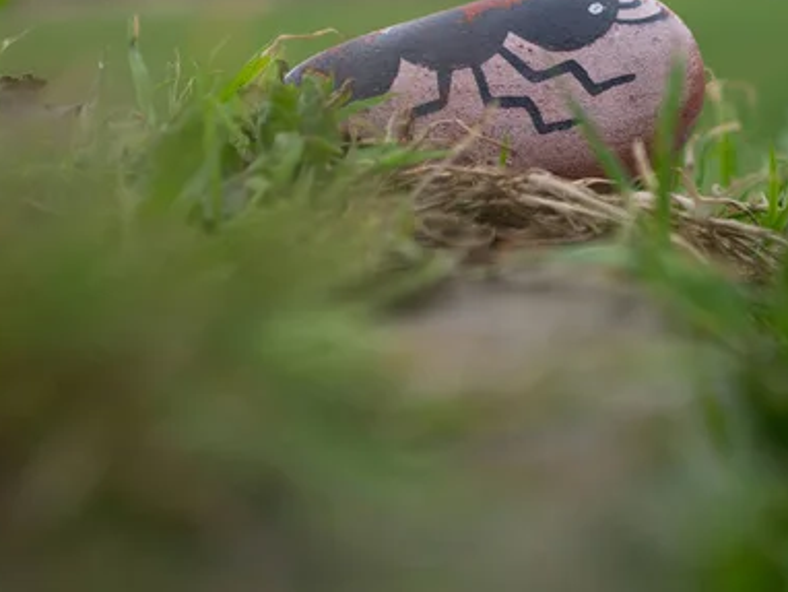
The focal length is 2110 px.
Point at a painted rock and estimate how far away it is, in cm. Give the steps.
Position in the image: (527, 75)
Endpoints: (287, 79), (700, 71)
Span in the image = sqrt((700 - 287)^2 + (79 - 71)^2) = 413 px
Real span: about 9.0 cm
Depth = focal length * real span / span in the image = 2110 * 9.0 / 413 = 46.0 cm
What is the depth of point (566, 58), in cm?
46.2
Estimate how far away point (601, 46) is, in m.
0.463
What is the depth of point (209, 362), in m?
0.313
